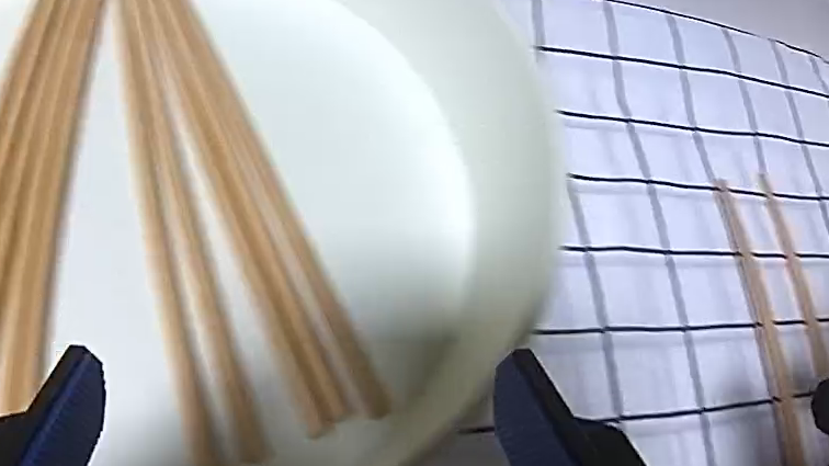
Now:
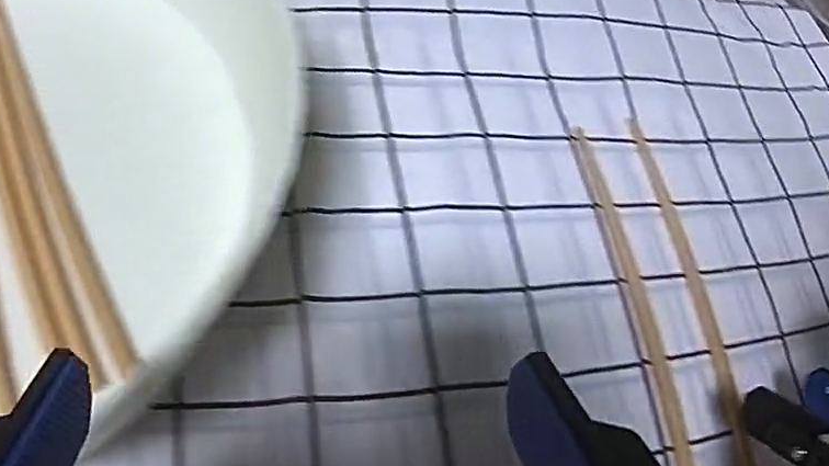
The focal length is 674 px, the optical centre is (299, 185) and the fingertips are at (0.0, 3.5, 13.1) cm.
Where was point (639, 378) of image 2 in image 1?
[769, 413]
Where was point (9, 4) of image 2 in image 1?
[198, 5]
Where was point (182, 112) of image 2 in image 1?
[397, 138]
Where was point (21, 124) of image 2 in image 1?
[234, 135]
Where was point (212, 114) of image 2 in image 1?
[425, 144]
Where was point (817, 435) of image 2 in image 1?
out of view
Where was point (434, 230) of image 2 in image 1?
[613, 270]
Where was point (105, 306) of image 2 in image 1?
[347, 336]
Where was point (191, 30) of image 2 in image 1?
[394, 53]
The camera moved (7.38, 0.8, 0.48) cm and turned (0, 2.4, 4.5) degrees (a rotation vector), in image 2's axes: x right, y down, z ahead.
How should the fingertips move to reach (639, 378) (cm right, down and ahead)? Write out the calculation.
Same point in image 1: (769, 413)
Lens distortion: too large to triangulate
Depth by eye ≈ 24.5 cm
Right of the camera ≈ 14.0 cm
Down from the camera ≈ 8.0 cm
Offset = (right, down, depth) − fingertips = (14.0, 8.0, 24.5) − (0.0, 3.5, 13.1) = (14.0, 4.5, 11.4) cm
Between the fingers? no
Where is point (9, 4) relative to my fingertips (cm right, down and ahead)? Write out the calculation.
Same point in image 1: (198, 5)
Lens distortion: too large to triangulate
Depth by eye ≈ 29.3 cm
Right of the camera ≈ -13.9 cm
Down from the camera ≈ -8.6 cm
Offset = (right, down, depth) − fingertips = (-13.9, -8.6, 29.3) − (0.0, 3.5, 13.1) = (-13.9, -12.1, 16.2) cm
Between the fingers? no
